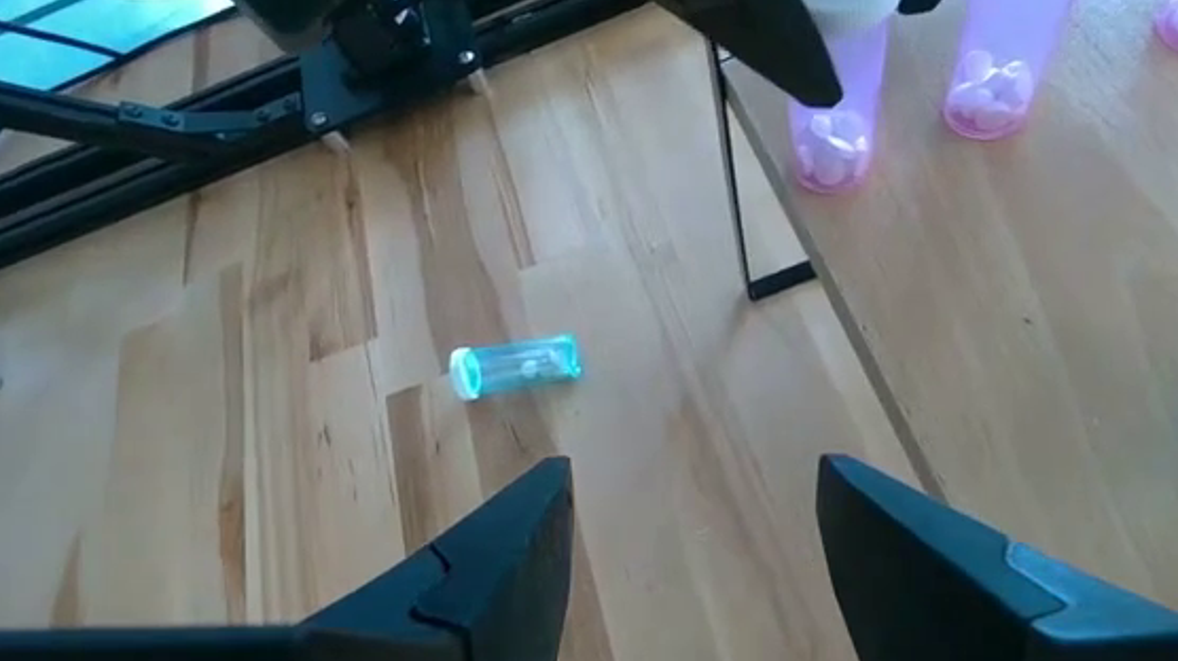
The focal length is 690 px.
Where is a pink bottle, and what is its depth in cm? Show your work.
Pixel: (996, 45)
Edges: (959, 46), (1046, 66)
Size in pixels = √((1046 − 959)² + (66 − 46)²) = 89 px
Real size ≈ 2.3 cm
Depth = focal length × real size ÷ size in pixels = 690 × 2.3 ÷ 89 = 17.8 cm
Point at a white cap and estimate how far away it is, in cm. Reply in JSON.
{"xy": [846, 18], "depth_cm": 17.0}
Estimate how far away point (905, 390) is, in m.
0.17
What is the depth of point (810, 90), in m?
0.18
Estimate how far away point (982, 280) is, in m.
0.17
